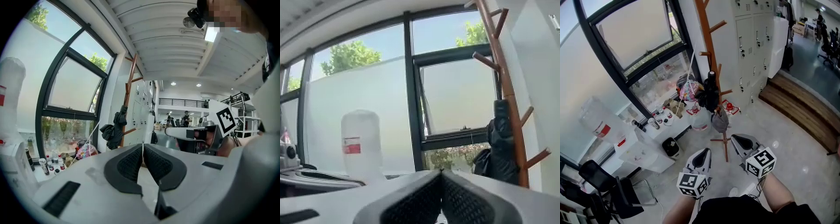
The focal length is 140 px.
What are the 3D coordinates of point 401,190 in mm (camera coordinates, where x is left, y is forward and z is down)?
(12, 81, 47)

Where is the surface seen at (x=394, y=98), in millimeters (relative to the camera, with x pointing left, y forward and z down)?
(260, 1397, -131)

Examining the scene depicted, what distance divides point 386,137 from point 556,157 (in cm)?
137.1

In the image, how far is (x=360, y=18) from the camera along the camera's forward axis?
1.484 m

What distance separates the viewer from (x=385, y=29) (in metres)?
1.548

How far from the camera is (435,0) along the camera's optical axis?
1.291 meters

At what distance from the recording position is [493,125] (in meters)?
0.332

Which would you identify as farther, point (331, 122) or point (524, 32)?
point (331, 122)

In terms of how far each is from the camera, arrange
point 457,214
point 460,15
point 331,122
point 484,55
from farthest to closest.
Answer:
point 331,122 → point 460,15 → point 484,55 → point 457,214

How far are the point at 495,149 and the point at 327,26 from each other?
2.188 metres

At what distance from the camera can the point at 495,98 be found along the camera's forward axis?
1.310m

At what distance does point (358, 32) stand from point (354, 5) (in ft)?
1.149

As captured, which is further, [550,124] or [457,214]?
[550,124]

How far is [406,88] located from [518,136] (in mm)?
1168

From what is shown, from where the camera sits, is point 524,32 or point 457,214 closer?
point 457,214

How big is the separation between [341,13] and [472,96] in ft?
5.992

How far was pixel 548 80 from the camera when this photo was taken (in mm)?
564

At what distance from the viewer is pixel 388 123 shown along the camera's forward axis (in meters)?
1.389

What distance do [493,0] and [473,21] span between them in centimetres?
34.6

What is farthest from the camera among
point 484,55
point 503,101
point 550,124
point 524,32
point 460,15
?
point 460,15

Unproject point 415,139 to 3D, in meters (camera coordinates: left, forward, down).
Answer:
(0.043, 1.237, 0.241)

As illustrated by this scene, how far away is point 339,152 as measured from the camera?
60.80 inches

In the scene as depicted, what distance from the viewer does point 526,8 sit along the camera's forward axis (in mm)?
579
